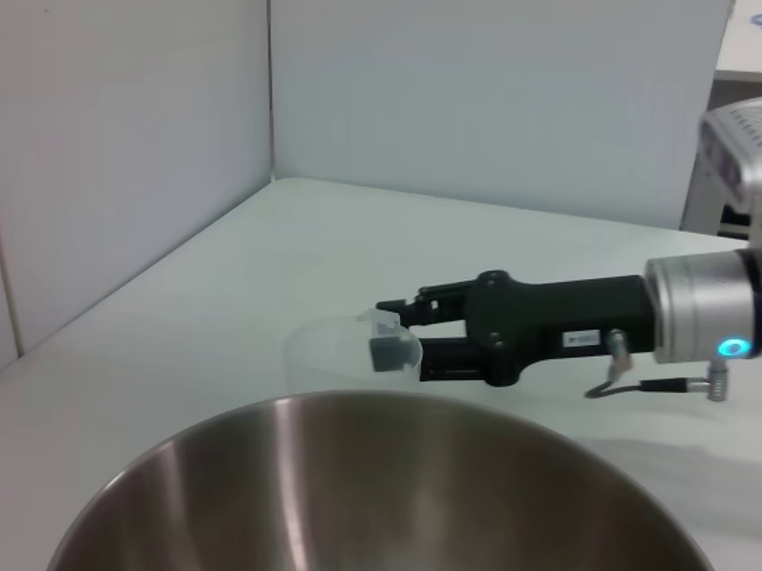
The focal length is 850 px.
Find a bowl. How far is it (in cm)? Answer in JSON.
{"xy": [379, 487], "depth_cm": 39.0}
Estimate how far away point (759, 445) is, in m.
0.49
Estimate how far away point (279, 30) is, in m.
0.81
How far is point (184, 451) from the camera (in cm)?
35.5
